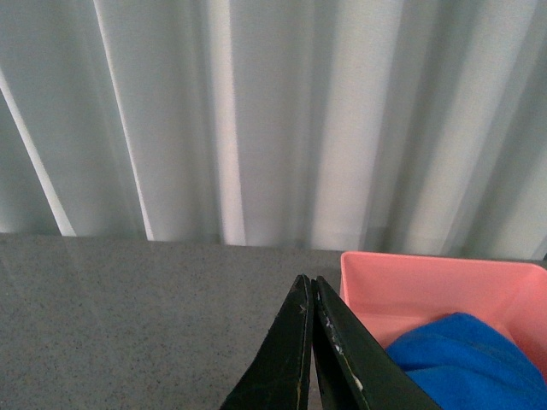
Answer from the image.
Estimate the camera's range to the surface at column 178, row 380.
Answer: Roughly 391 mm from the viewpoint.
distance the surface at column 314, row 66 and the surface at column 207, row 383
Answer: Approximately 423 mm.
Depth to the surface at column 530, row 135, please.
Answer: About 506 mm.
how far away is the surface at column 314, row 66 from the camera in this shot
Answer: Depth: 461 mm.
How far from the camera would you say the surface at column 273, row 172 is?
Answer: I'd estimate 544 mm.
